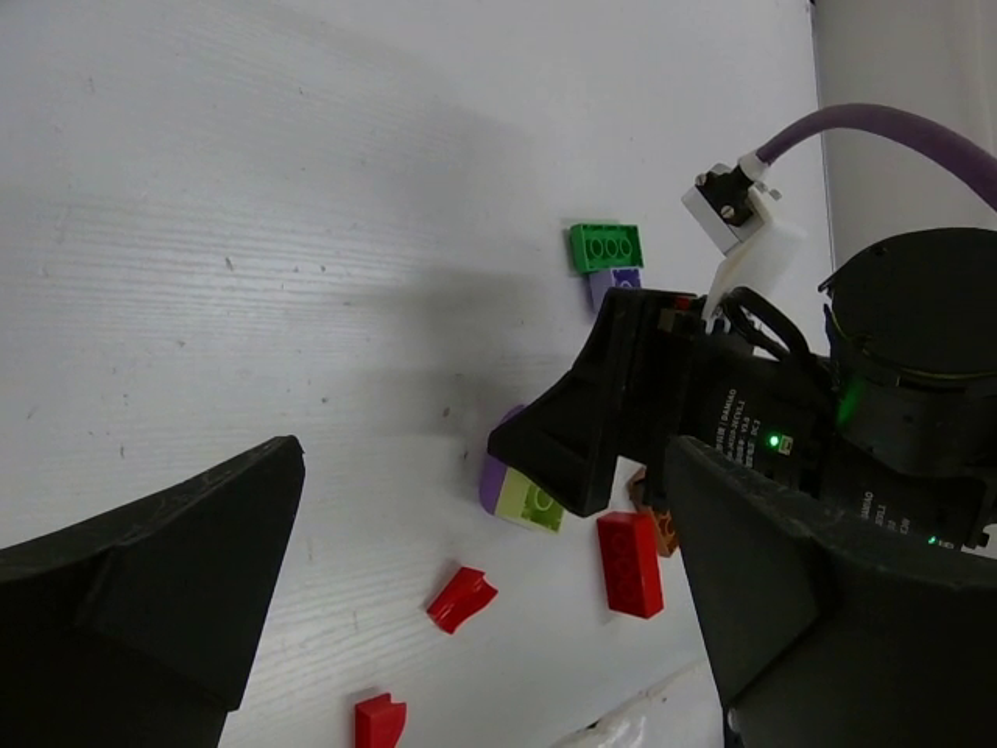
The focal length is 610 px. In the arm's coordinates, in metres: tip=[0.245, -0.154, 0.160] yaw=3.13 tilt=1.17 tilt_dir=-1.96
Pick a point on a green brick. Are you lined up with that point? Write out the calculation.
Green brick: at (600, 245)
Where the gripper would land, going straight down: (260, 458)
Gap right in the picture ≈ 0.215 m
Gap up in the picture ≈ 0.143 m
Picture right, in the arm's axes = (cos(yaw), sin(yaw)) = (cos(3.13), sin(3.13)) = (-1.000, 0.012)
Picture up, in the arm's axes = (-sin(yaw), cos(yaw)) = (-0.012, -1.000)
Move = gap right × picture right + gap up × picture up = 0.215 × (-1.000, 0.012) + 0.143 × (-0.012, -1.000) = (-0.217, -0.140) m
Target = tip + move = (0.245, -0.154) + (-0.217, -0.140) = (0.028, -0.294) m
Length of the move = √((-0.217)² + (-0.140)²) = 0.258 m
Lined up (within 0.02 m)? 0.258 ≥ 0.02, so no
